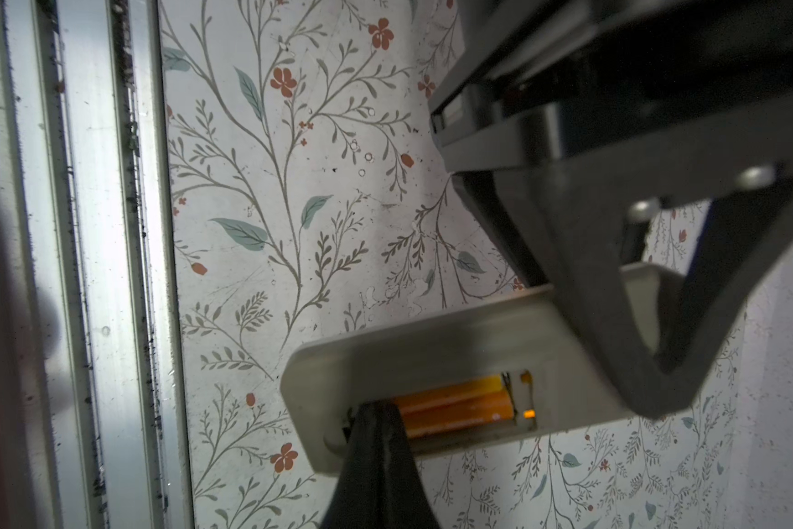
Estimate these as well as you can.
Horizontal side of the fingertips where the batteries appears: right
The sideways direction that takes the gripper away from the remote control is left.
